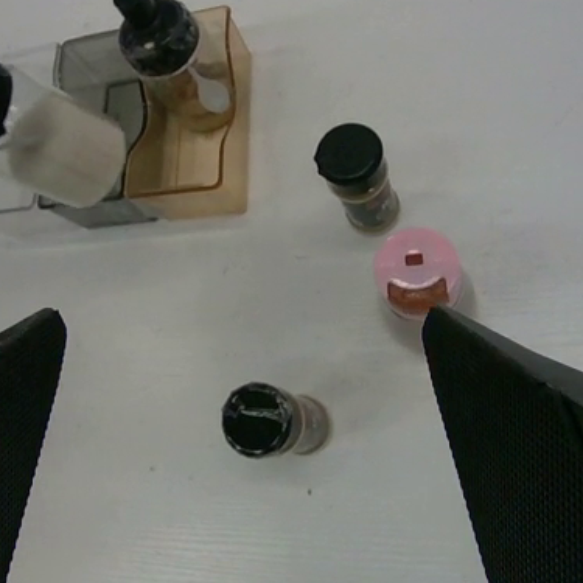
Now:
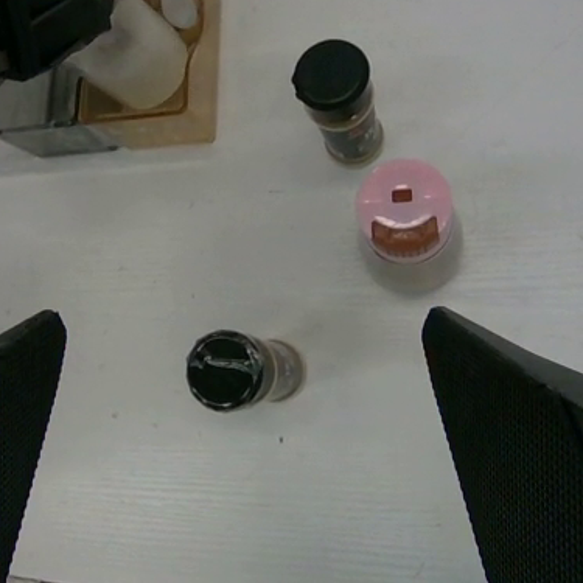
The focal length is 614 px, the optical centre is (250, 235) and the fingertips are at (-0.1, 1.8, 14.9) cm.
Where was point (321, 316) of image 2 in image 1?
[344, 372]
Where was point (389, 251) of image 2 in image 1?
[404, 309]
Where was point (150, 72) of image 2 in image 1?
[187, 152]
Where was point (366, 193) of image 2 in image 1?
[382, 258]
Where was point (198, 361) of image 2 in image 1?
[232, 411]
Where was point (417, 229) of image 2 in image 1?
[428, 289]
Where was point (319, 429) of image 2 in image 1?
[346, 481]
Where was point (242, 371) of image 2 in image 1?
[272, 420]
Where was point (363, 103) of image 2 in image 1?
[378, 178]
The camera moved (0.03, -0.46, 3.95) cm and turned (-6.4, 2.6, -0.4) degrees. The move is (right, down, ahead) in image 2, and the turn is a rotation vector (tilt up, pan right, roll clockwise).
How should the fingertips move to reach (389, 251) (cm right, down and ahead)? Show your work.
Same point in image 1: (404, 309)
Lens distortion: small, but the point shifts too little to triangulate reliably
Estimated depth ≈ 29.8 cm
Right of the camera = (x − centre x) × depth / focal length = (389 − 250) × 29.8 / 614 = 6.7 cm
Down from the camera = (y − centre y) × depth / focal length = (251 − 235) × 29.8 / 614 = 0.8 cm
Offset = (right, down, depth) − fingertips = (6.7, 0.8, 29.8) − (-0.1, 1.8, 14.9) = (6.8, -1.0, 14.9) cm
Between the fingers? no
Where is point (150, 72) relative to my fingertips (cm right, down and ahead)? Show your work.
Same point in image 1: (187, 152)
Lens distortion: small
Without the rotation = (187, 152) rotated by (6.4, -2.6, 0.4) degrees = (158, 80)
Disparity in x = 158 − 150 = 8 px, too small to triangulate
Estimated depth ≈ 38.2 cm
Right of the camera = (x − centre x) × depth / focal length = (150 − 250) × 38.2 / 614 = -6.2 cm
Down from the camera = (y − centre y) × depth / focal length = (72 − 235) × 38.2 / 614 = -10.1 cm
Offset = (right, down, depth) − fingertips = (-6.2, -10.1, 38.2) − (-0.1, 1.8, 14.9) = (-6.1, -11.9, 23.3) cm
Between the fingers? no
